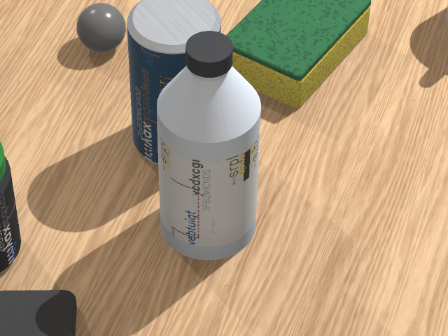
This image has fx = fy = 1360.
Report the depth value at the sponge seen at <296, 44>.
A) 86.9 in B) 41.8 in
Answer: B
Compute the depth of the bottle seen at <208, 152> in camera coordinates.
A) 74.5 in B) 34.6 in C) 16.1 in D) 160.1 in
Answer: B
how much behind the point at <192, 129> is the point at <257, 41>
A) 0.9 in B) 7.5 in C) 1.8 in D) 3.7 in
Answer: B
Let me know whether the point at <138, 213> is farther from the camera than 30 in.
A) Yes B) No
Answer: A
